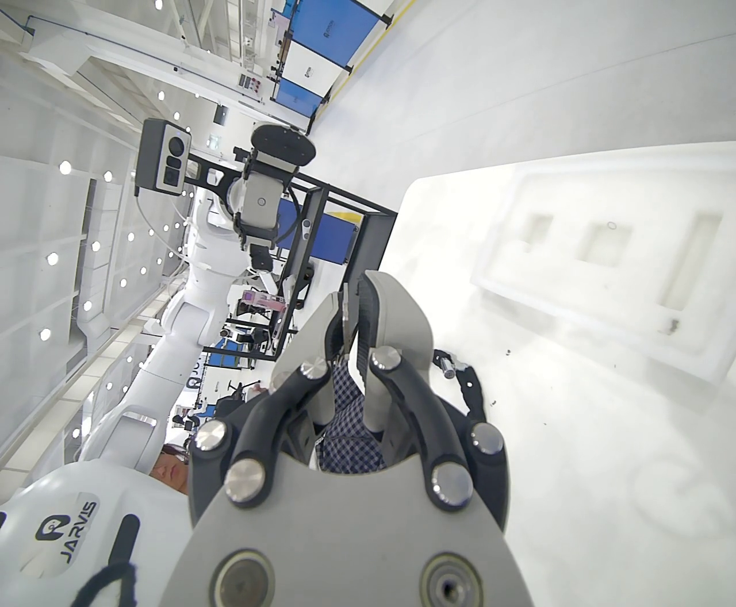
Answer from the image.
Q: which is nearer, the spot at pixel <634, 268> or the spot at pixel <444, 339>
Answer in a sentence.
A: Looking at the spot at pixel <634, 268> and the spot at pixel <444, 339>, the camera sits closer to the spot at pixel <634, 268>.
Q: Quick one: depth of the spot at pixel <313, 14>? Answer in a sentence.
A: In camera coordinates, the spot at pixel <313, 14> has a depth of 3.35 metres.
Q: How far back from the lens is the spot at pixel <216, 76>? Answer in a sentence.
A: The spot at pixel <216, 76> lies at roughly 3.74 metres from the camera.
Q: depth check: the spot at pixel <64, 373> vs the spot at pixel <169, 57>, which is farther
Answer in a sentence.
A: Of the two, the spot at pixel <64, 373> and the spot at pixel <169, 57>, the farther is the spot at pixel <64, 373>.
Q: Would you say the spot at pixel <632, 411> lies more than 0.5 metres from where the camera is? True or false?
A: false
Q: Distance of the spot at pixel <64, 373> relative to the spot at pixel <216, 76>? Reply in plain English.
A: Straight-line distance, the spot at pixel <216, 76> to the spot at pixel <64, 373>: 5.28 metres.
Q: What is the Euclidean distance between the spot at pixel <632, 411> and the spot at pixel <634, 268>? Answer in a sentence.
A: From the spot at pixel <632, 411> to the spot at pixel <634, 268> it is 0.15 metres.
